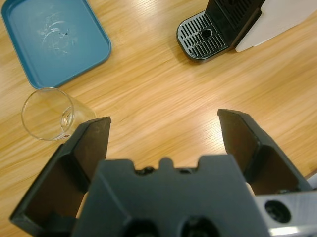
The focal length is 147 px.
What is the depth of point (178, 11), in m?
0.296
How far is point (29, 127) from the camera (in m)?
0.201
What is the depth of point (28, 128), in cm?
19.8
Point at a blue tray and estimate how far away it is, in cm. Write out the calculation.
Position in the image: (55, 40)
Edges: (15, 51), (94, 14)
Size in the image = √((94 - 15)² + (51 - 14)²) = 87 px
Real size ≈ 17.2 cm
Depth = focal length × real size / size in the image = 147 × 17.2 / 87 = 29.1 cm
